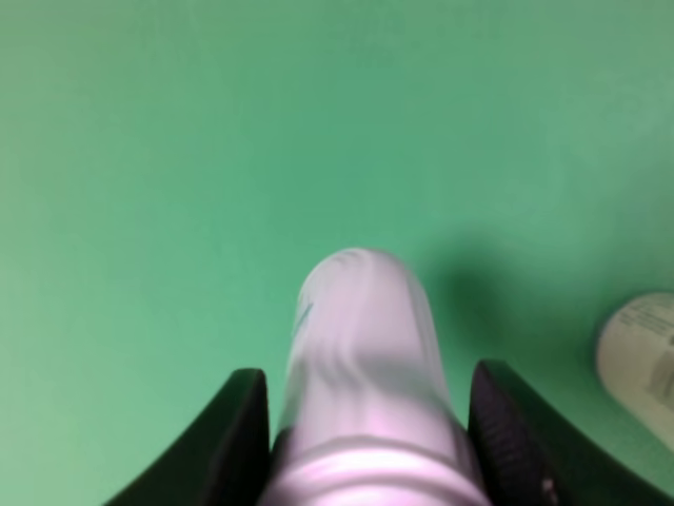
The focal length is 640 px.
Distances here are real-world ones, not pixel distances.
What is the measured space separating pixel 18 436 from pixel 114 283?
0.099 metres

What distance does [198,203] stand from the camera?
0.336m

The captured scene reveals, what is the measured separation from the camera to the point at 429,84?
0.331 m

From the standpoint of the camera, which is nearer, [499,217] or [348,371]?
[348,371]

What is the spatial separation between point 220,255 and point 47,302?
0.308 feet

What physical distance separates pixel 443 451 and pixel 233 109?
270 mm

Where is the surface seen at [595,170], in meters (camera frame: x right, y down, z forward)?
(0.132, -0.045, 0.337)

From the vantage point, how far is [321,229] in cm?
33.8

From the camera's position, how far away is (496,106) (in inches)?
13.09

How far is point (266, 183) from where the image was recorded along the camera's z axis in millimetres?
335

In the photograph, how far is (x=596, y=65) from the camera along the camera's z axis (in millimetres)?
331

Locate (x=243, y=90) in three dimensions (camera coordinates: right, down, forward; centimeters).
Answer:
(-5.1, -8.6, 33.0)

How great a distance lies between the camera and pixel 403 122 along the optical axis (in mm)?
333

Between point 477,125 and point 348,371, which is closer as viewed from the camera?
point 348,371

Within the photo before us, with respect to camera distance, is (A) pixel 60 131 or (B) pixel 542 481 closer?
(B) pixel 542 481

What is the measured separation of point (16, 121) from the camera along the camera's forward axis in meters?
0.330

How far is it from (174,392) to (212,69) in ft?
0.563
